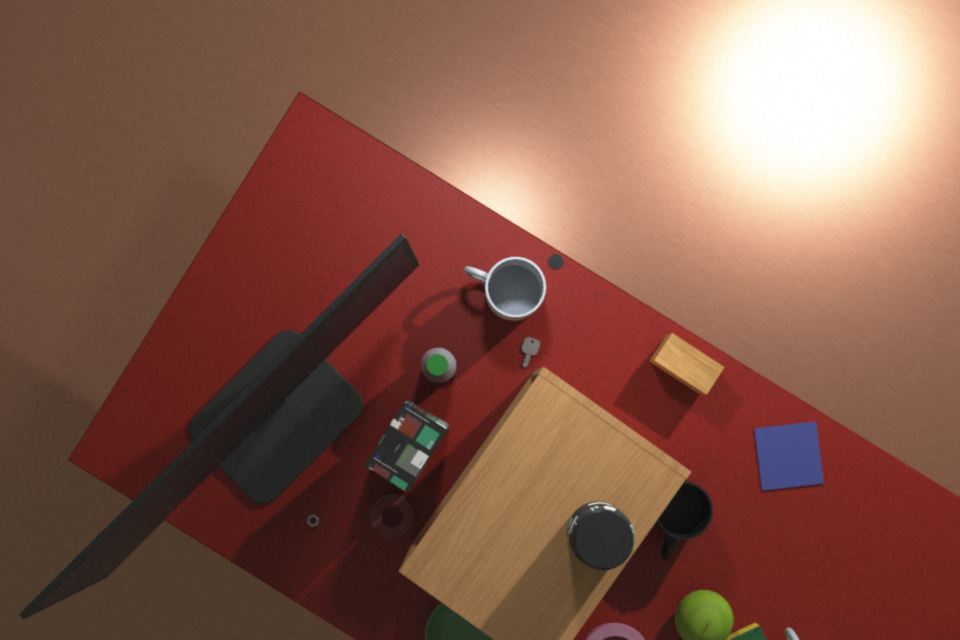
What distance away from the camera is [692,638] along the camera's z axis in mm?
2108

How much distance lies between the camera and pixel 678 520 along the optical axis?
217.6cm

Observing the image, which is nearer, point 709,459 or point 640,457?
point 640,457

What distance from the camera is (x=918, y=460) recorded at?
2806 mm

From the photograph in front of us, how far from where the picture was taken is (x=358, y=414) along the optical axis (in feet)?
7.147

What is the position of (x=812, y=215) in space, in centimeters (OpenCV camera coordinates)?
(63.0, -19.8, 282.7)

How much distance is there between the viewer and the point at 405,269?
1.940m

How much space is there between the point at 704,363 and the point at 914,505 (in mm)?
383

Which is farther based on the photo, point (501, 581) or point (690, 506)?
point (690, 506)

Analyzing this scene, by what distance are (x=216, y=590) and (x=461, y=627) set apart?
2.570ft

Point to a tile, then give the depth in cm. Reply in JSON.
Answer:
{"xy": [788, 456], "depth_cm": 218.1}

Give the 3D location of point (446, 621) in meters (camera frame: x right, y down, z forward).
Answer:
(-0.049, 0.439, 2.169)

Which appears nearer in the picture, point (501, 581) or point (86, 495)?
point (501, 581)

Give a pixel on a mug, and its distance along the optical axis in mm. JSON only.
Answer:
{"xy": [685, 516], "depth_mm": 2176}

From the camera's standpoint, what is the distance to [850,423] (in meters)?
2.809

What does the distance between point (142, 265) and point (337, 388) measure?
80.1 cm

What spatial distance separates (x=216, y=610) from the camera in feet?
9.165

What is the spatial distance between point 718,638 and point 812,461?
295 millimetres

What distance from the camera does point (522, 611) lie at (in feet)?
6.098
